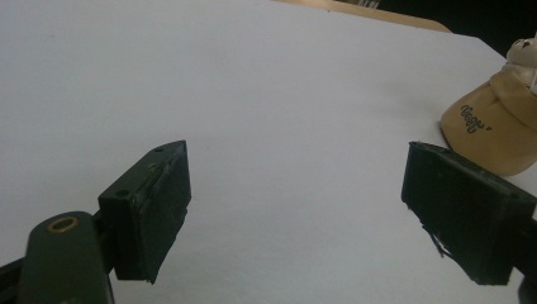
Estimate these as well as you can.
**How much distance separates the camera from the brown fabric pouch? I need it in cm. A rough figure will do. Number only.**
23

